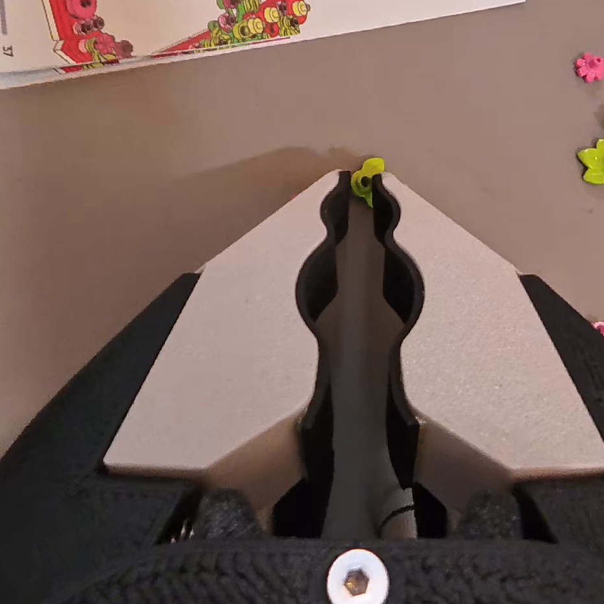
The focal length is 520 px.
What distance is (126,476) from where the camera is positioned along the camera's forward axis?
71 millimetres

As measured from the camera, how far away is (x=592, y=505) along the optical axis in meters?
0.061

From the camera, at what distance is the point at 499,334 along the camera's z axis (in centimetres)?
8.2

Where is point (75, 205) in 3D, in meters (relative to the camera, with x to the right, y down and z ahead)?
(-0.063, -0.029, 0.154)

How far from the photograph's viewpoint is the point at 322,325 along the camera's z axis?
150 millimetres

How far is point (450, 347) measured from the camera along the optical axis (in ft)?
0.264

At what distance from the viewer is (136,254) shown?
15.2 cm

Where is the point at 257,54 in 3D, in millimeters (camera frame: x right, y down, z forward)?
(-13, -79, 156)

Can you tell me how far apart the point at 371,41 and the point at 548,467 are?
0.458 feet

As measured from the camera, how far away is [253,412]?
7.6cm

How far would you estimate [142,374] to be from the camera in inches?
3.26

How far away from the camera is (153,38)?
0.510 ft

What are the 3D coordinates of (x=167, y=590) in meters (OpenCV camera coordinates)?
(-0.012, 0.027, 0.056)
